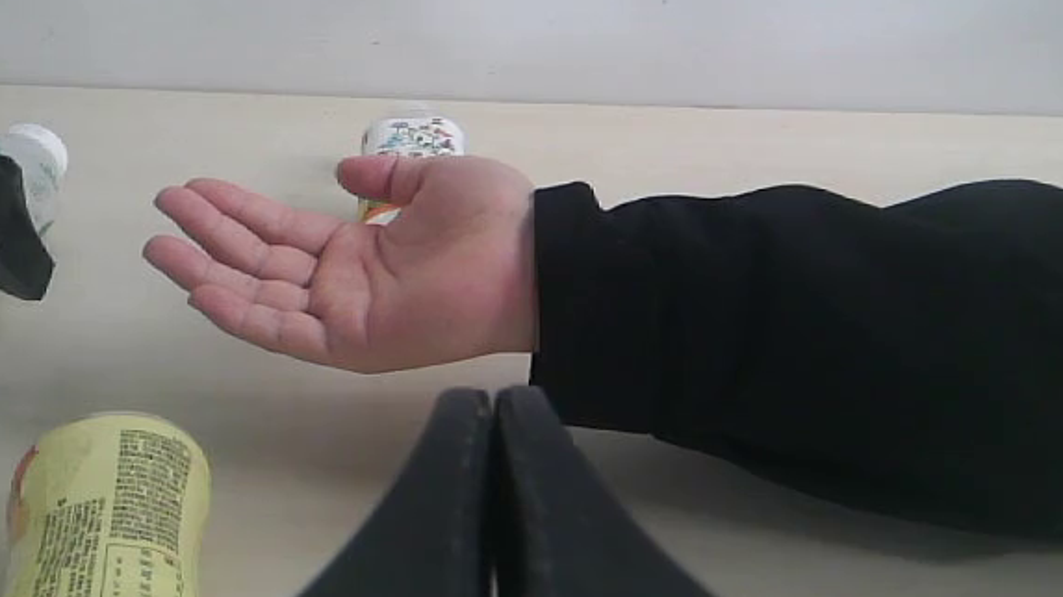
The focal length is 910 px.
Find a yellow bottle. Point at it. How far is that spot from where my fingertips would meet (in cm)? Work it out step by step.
Where the fingertips would meet: at (493, 460), depth ≈ 12.0 cm
Yellow bottle: at (97, 536), depth ≈ 27.1 cm
Ahead = object depth - fingertip depth = 27.1 - 12.0 = 15.1 cm
Right of the fingertips ≈ -11.4 cm
Down from the fingertips ≈ 6.4 cm
Distance = sqrt(ahead^2 + right^2 + down^2) = sqrt(15.1^2 + (-11.4)^2 + 6.4^2) = 20.0 cm
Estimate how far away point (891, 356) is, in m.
0.280
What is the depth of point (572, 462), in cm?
9.5
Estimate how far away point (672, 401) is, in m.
0.296
